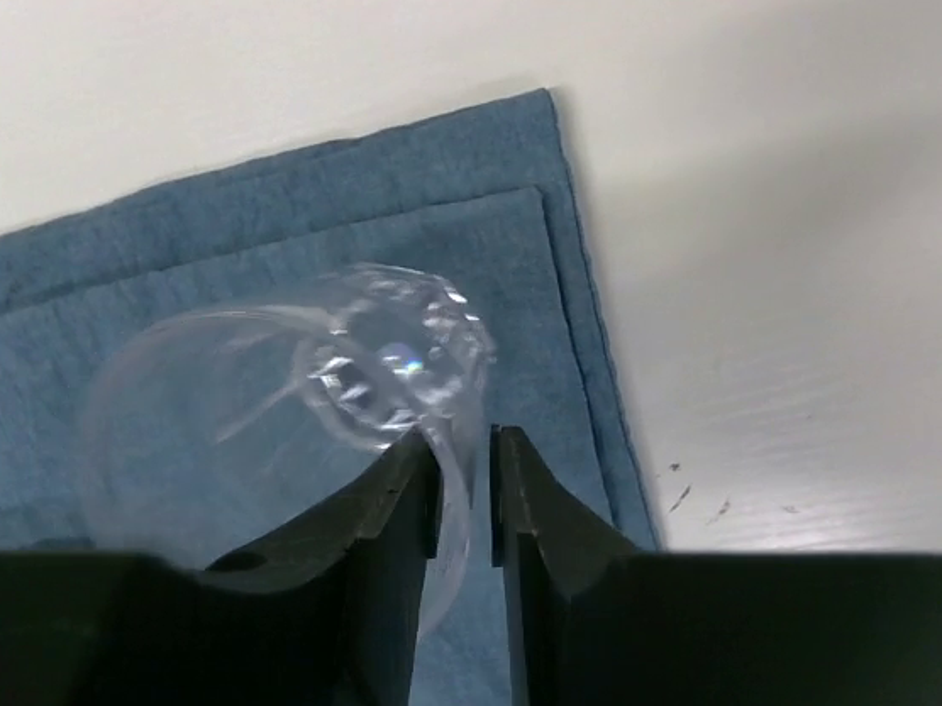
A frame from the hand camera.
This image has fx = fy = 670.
What is the fingertip distance to the cloth located at (459, 195), in mm? No need to be exact.
91 millimetres
